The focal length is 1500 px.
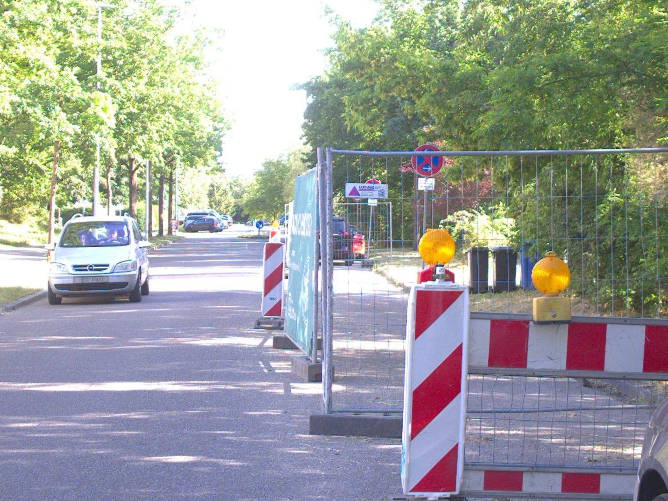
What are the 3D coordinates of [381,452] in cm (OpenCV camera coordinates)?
(32, 132, 990)

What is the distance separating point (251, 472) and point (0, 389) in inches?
204

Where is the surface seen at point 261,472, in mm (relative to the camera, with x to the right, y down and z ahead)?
(-433, 1326, 9015)

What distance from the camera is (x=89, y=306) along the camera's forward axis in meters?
26.2

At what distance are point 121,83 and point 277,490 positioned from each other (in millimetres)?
38764

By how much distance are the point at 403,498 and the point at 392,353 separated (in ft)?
30.3

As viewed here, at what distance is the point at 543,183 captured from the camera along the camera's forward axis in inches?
1013

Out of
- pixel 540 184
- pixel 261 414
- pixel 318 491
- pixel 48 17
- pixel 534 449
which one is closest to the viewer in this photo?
pixel 318 491

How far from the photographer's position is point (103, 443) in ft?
33.2

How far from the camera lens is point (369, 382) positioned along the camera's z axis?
14.0 metres

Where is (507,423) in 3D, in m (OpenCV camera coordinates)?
(1.33, 1.32, 11.56)

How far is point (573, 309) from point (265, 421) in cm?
1175

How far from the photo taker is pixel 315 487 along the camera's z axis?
854 centimetres

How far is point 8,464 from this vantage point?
30.6ft

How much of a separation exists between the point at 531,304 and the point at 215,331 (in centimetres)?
627

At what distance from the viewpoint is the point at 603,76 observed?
53.8 ft

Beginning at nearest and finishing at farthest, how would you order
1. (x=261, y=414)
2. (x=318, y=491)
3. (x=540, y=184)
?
(x=318, y=491)
(x=261, y=414)
(x=540, y=184)

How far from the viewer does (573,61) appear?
1609 centimetres

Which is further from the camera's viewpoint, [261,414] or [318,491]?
[261,414]

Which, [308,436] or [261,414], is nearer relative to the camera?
[308,436]

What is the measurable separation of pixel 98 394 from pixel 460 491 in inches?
239

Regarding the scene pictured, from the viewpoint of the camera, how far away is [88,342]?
60.1 feet
